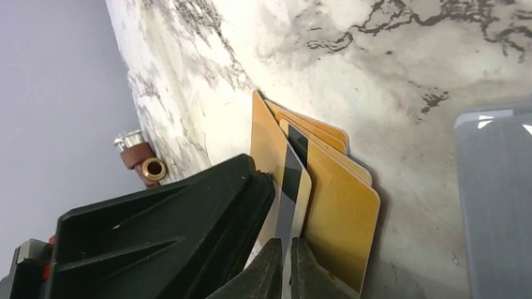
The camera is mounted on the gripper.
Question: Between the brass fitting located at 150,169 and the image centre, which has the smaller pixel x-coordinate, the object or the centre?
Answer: The object.

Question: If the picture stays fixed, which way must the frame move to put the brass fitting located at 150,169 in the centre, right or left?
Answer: Left.

